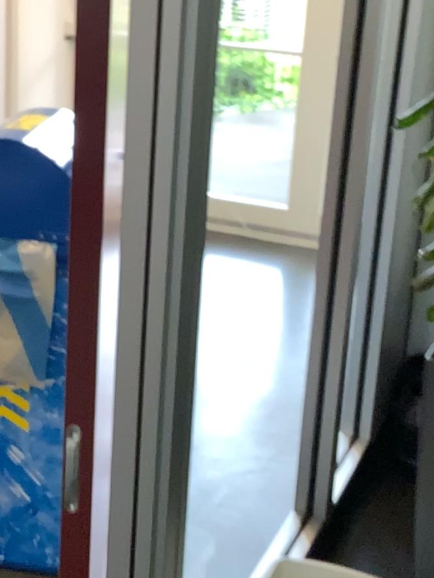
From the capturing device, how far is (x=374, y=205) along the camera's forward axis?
8.32 ft

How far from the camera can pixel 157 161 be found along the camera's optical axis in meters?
1.41

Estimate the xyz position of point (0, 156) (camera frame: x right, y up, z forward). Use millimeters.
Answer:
(-486, 296, 2335)

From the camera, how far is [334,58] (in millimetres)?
2412

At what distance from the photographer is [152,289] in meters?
1.51

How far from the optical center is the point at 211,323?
9.88 ft

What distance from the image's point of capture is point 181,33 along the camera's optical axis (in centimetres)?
134

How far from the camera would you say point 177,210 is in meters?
1.44

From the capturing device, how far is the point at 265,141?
8.36 ft

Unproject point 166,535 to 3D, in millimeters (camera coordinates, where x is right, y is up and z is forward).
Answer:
(-78, -382, 1675)

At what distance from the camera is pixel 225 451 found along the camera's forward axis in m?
3.08

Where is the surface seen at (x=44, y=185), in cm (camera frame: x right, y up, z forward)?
(-38, 23, 231)
